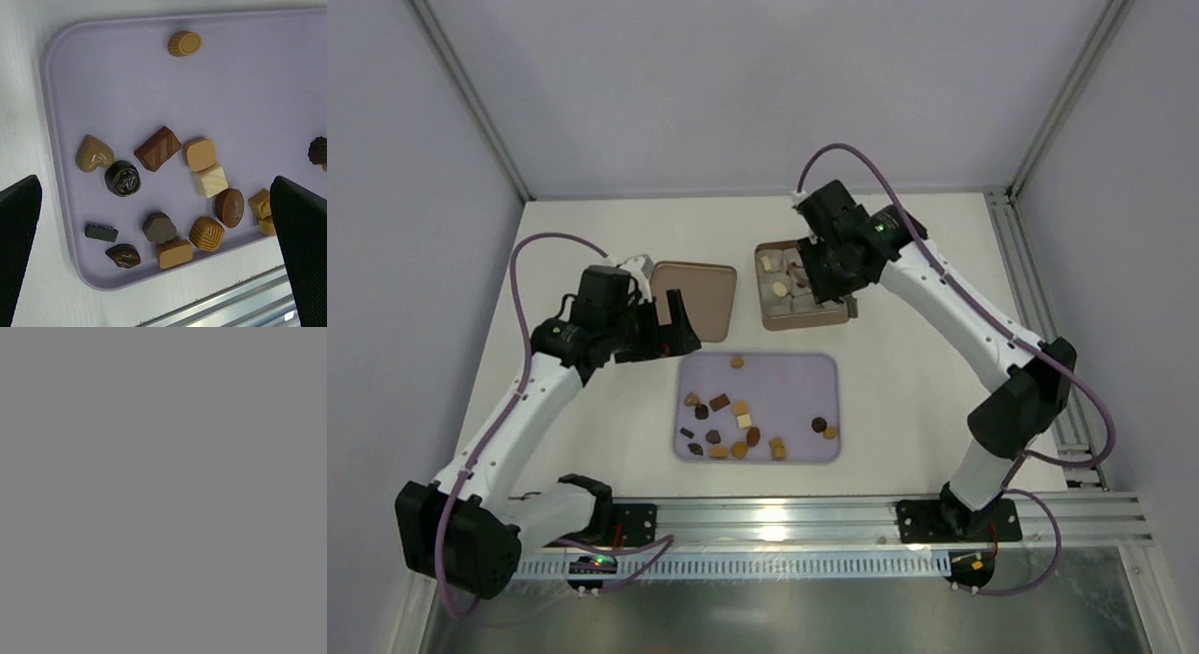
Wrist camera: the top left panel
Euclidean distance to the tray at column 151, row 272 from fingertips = 211 mm.
